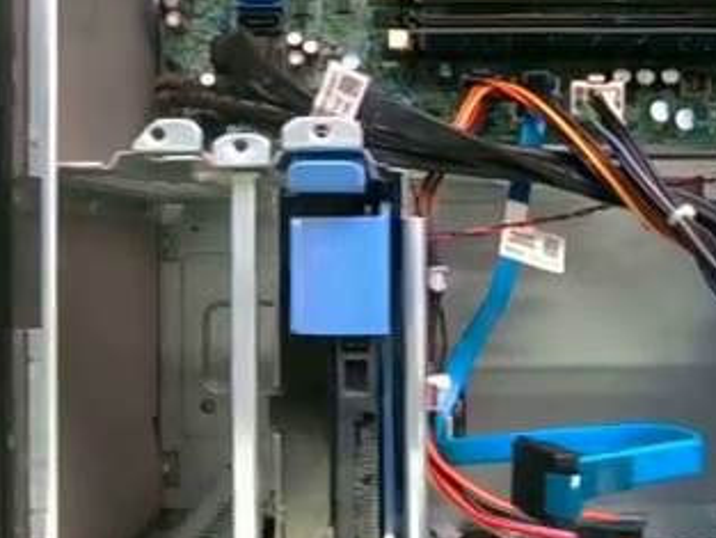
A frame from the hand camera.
Prompt: Looking at this photo, is the spot at pixel (65,420) or the spot at pixel (108,271) farther from where the picture was taken? Tell me briefly.
Response: Looks like the spot at pixel (108,271).

Prompt: So how far away from us is the spot at pixel (104,452) in this picture? Tell me briefly.
Response: About 28.7 cm.

Prompt: What is the Euclidean distance between the spot at pixel (104,452) and the spot at pixel (401,225)? Tell me briefly.
Response: Somewhere around 13.4 cm.

Prompt: Given the spot at pixel (401,225) and the spot at pixel (653,53), return the one closer to the camera. Tell me briefly.
Response: Pretty sure it's the spot at pixel (401,225).

Prompt: What's the straight distance from the spot at pixel (595,30) over to the spot at pixel (653,53)? Tell me briefly.
Response: Around 3.2 cm, point to point.

Prompt: Can you tell how far the spot at pixel (595,319) is from the camera? Tell me briefly.
Response: The spot at pixel (595,319) sits about 35.3 cm away.

Prompt: What is the true 3D distance from the spot at pixel (595,319) to the spot at pixel (65,420)? Tell me briefly.
Response: Roughly 20.0 cm.

Prompt: What depth does the camera see the spot at pixel (595,30) at? Tell me briefly.
Response: The spot at pixel (595,30) sits about 31.0 cm away.

